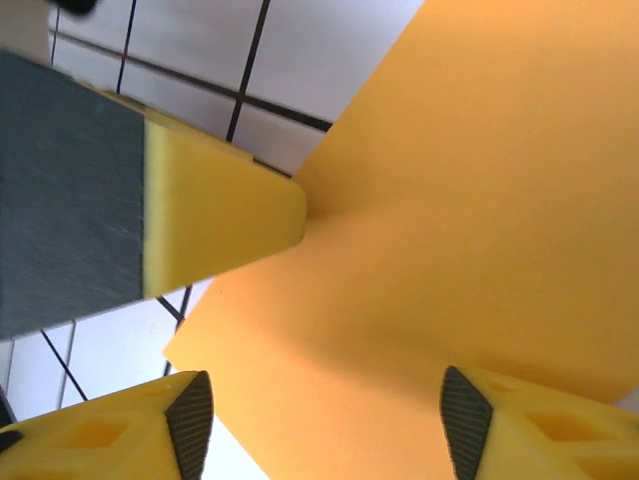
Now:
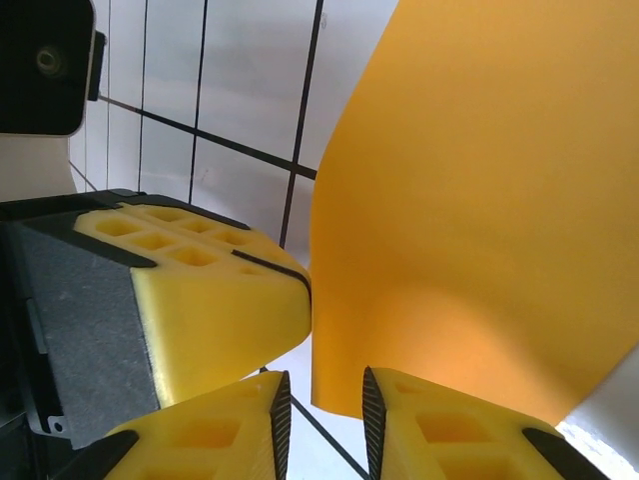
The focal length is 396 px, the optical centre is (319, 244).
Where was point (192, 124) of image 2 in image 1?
[122, 50]
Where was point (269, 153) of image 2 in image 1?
[211, 82]
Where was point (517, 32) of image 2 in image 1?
out of view
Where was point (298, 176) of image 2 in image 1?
[244, 105]
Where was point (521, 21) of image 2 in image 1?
out of view
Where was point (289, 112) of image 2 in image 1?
[240, 35]
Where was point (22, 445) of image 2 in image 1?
out of view
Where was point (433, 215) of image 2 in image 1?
[388, 144]
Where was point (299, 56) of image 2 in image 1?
out of view
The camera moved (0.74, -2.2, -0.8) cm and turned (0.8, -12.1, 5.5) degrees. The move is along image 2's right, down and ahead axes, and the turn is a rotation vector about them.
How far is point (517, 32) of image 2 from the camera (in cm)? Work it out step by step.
Same point in image 1: out of view, so can't triangulate
Depth by eye: about 9.5 cm
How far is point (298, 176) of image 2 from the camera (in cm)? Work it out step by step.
Same point in image 1: (244, 105)
Lens distortion: small
With the camera's turn undone = (244, 105) rotated by (-0.8, 12.1, -5.5) degrees = (316, 118)
Parallax in y = 118 - 176 = -58 px
Pixels from centre = 118 - 244 = -126 px
Depth = (focal length * move down - pixels from centre * move ahead) / parallax = (396 * (-2.2) - (-126) * (-0.8)) / (-58) = (-871.2 - 100.8) / (-58) = -972 / (-58) = 16.8 cm
